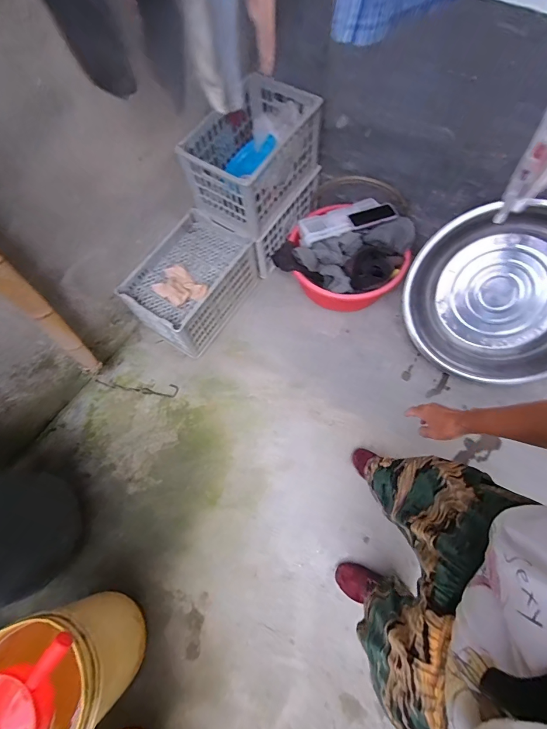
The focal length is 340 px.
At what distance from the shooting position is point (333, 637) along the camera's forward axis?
100.4 cm

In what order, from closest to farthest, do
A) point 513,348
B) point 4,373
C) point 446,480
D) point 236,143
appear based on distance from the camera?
point 446,480 → point 4,373 → point 513,348 → point 236,143

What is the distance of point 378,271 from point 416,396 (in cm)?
47.8

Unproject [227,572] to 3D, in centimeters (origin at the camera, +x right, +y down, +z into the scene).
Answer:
(-14.5, 65.5, 108.7)

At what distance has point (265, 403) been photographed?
4.202 ft

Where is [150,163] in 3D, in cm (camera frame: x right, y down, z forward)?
(-38.2, -62.6, 107.1)

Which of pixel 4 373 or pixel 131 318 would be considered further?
pixel 131 318

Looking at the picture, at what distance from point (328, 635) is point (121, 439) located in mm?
917

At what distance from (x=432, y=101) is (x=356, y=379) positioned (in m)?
0.885

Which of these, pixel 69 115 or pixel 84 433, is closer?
pixel 69 115

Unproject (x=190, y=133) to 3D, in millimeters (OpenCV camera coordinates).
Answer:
(-265, -737, 1099)

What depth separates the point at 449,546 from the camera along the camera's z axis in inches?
15.71

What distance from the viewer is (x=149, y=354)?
4.513 feet

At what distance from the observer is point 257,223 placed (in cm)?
119.5

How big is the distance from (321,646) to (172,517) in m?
0.587

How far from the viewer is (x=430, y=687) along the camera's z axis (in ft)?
1.079

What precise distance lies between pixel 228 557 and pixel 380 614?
0.708 meters

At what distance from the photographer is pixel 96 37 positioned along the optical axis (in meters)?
0.497

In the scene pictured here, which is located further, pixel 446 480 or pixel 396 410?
pixel 396 410

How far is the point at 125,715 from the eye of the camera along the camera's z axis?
0.936 metres

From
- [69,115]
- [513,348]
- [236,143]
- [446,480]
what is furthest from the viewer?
[236,143]

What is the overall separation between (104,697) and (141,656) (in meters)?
0.177

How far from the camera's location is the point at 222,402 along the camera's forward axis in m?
1.282
